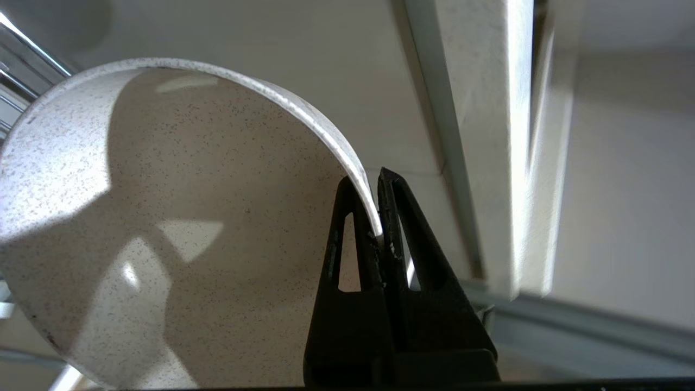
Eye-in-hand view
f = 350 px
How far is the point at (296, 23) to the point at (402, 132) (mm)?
132
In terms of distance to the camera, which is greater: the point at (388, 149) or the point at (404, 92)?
point at (388, 149)
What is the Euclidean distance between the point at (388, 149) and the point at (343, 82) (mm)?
87
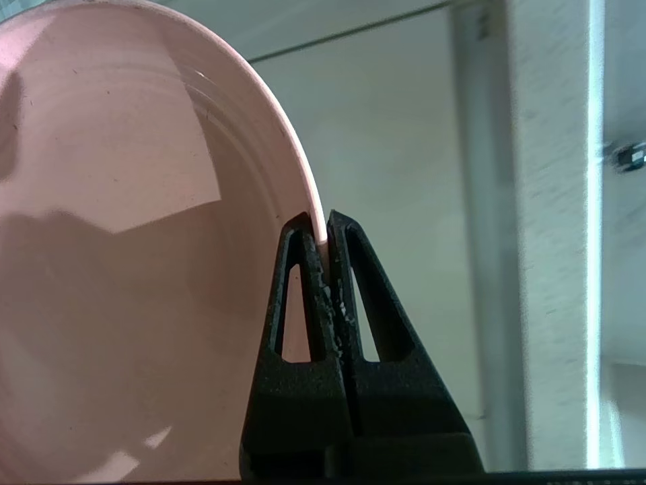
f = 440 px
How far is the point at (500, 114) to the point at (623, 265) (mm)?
666
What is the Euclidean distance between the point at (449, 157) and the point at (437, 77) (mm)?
53
